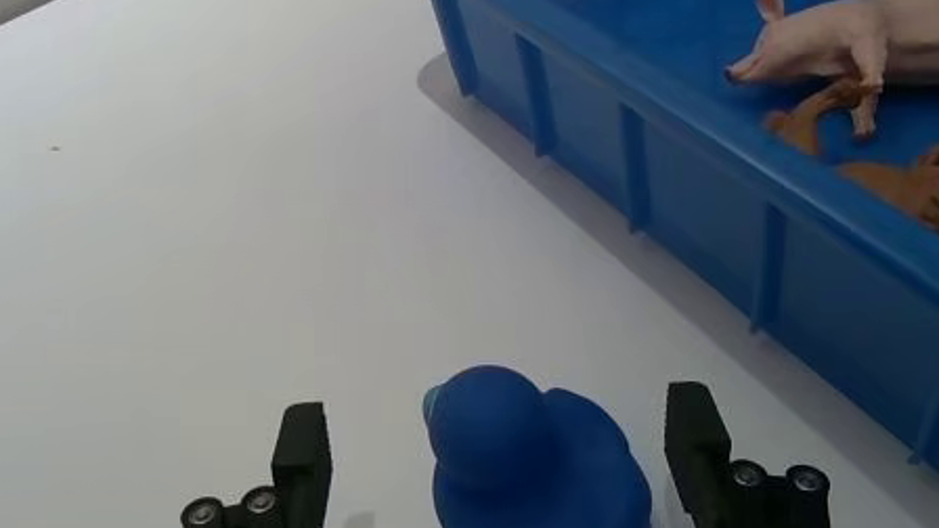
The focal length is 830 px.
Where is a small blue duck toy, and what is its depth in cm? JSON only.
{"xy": [543, 501], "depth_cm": 16.7}
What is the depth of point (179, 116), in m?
0.346
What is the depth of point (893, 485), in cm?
18.4
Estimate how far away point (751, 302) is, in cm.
21.4
